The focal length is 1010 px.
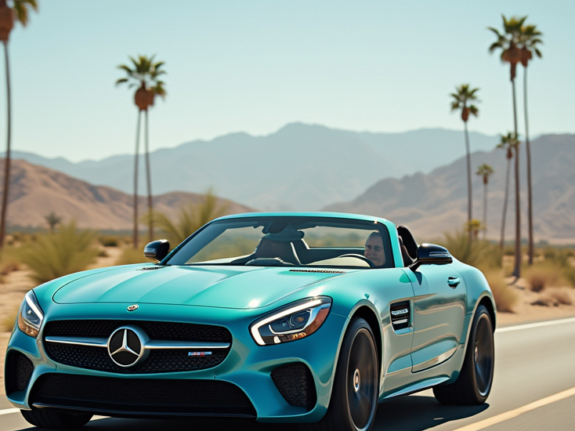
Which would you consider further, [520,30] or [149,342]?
[520,30]

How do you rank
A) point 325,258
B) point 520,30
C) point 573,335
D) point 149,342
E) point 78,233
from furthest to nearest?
1. point 520,30
2. point 78,233
3. point 573,335
4. point 325,258
5. point 149,342

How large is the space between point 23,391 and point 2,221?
39.2m

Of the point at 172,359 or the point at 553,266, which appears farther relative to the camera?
the point at 553,266

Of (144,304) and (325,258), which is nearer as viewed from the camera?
(144,304)

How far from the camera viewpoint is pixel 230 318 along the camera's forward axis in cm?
580

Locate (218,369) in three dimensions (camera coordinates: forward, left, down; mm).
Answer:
(5731, 390, 877)

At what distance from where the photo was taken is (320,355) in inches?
233

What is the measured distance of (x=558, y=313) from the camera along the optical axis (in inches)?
1137

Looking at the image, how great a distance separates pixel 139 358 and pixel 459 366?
3.52 meters

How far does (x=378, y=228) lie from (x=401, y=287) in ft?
2.46

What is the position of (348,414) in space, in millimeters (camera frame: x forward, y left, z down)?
(6191, -373, 1225)

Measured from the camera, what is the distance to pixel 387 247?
771cm

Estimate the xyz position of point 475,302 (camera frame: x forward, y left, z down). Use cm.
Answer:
(873, -161, 74)

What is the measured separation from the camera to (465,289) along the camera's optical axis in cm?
857

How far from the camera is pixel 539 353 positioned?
1375 centimetres

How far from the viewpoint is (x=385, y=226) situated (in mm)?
7843

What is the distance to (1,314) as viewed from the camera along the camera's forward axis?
63.6ft

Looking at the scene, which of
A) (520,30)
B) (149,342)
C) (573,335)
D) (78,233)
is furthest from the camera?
(520,30)

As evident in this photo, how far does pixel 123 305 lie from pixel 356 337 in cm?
146

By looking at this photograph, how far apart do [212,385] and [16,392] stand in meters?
1.40

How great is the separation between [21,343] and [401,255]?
3000 mm

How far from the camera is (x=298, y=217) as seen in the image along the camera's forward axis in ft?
25.8
